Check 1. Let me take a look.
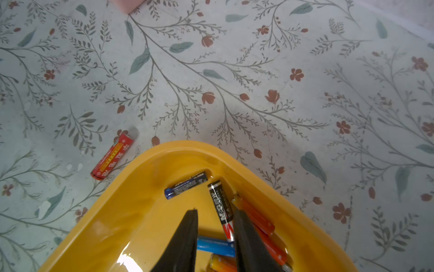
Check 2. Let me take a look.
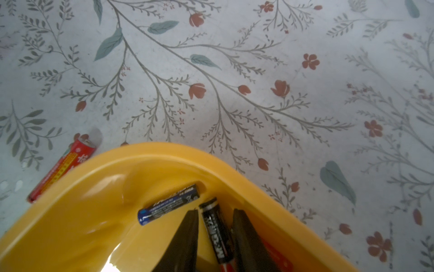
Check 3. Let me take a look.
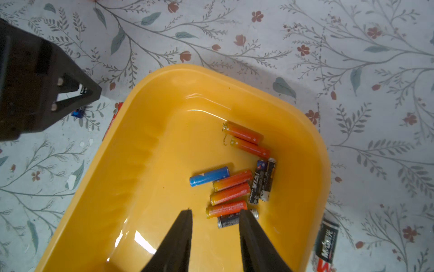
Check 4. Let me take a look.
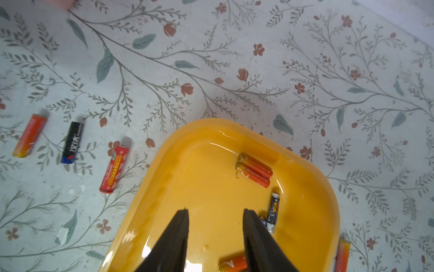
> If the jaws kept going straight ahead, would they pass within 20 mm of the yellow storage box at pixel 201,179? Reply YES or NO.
NO.
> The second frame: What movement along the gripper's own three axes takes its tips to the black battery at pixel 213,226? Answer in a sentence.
I'd say 2 mm to the left, 9 mm down and 2 mm forward.
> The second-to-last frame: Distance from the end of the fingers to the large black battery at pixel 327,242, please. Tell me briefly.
Something like 132 mm.
